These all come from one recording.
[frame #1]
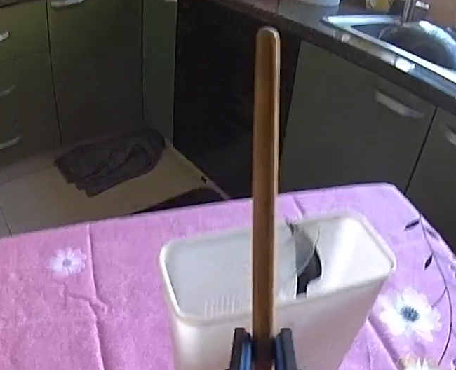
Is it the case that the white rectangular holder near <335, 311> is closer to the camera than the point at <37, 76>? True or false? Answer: True.
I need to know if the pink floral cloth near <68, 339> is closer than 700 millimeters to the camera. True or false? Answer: True.
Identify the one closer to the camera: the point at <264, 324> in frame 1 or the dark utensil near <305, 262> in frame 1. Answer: point at <264, 324> in frame 1
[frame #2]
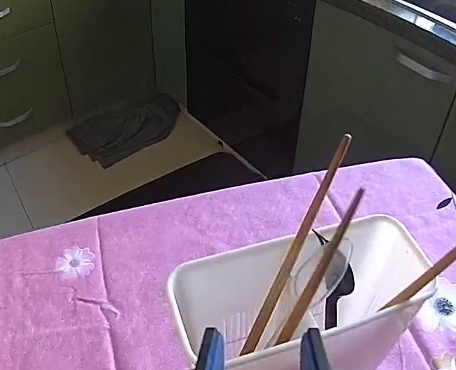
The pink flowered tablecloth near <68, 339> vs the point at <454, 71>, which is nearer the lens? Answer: pink flowered tablecloth near <68, 339>
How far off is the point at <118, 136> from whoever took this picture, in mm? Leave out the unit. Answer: 1761
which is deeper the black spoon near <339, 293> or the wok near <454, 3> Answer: wok
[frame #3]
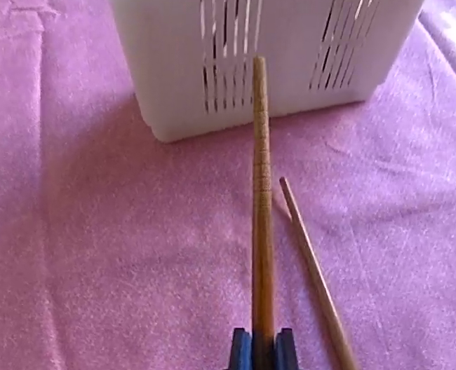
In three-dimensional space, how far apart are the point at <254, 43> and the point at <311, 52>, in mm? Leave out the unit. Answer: 30
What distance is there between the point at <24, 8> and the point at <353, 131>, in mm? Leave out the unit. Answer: 259
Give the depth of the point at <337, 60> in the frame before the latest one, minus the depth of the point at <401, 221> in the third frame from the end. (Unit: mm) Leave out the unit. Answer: 427
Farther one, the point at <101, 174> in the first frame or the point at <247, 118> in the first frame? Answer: point at <101, 174> in the first frame
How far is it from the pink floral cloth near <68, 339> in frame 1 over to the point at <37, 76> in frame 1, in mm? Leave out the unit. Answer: 1434
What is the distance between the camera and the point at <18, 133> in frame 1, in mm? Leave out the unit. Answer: 1621
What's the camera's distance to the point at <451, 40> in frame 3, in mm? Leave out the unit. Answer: 273
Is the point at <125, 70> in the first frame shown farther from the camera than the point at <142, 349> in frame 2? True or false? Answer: True.
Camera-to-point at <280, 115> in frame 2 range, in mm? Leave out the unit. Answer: 1259
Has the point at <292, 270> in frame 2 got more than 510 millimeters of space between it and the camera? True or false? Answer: False.
